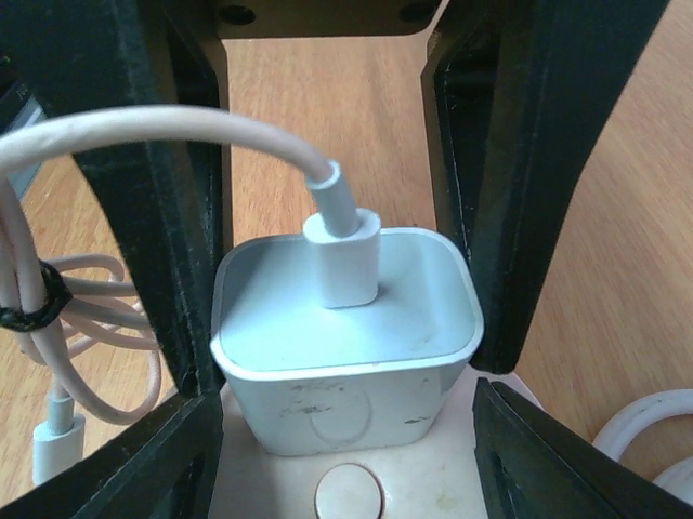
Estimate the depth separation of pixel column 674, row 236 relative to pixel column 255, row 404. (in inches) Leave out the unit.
4.1

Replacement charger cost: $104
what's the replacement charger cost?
The replacement charger costs $104.

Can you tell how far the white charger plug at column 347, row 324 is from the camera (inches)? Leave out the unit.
2.6

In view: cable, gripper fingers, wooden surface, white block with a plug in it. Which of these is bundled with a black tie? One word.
Cable

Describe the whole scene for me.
Black gripper fingers are around a white block with rounded corners, which has a white cable plugged into its top face. Below it is a pale surface with a round button-like disc, all over a wood-grain surface. More white cable is bundled on the left, with a loose plug end hanging down, and another white loop is at the right edge.

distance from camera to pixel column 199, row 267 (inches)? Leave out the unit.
2.5

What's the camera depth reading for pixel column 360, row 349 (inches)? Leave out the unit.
2.5

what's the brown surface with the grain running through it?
A wooden tabletop or floor

